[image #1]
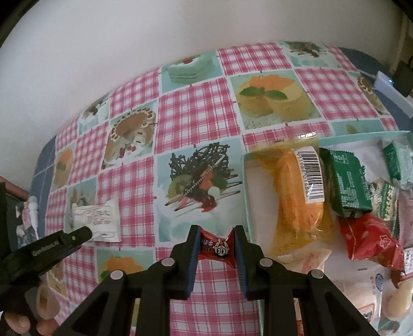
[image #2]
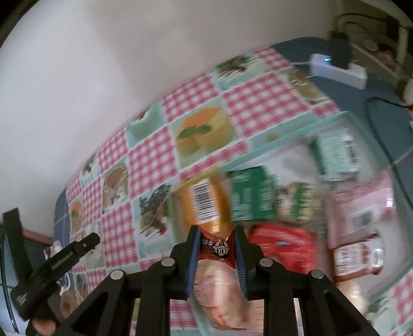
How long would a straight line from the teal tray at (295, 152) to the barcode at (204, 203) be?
0.142 m
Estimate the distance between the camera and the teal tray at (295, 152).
0.211 m
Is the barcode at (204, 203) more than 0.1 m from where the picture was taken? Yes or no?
Yes
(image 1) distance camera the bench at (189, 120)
0.247 m
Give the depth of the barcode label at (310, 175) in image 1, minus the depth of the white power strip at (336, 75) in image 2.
-0.095 m
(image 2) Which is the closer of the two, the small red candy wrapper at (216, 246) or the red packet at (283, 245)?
The small red candy wrapper
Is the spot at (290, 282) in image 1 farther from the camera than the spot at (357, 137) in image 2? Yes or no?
No
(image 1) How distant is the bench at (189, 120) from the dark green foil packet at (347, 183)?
0.219 m
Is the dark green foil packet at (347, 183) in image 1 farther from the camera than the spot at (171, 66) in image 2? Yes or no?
No
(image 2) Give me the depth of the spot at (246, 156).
0.215 m
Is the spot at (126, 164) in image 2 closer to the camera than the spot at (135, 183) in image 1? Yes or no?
No
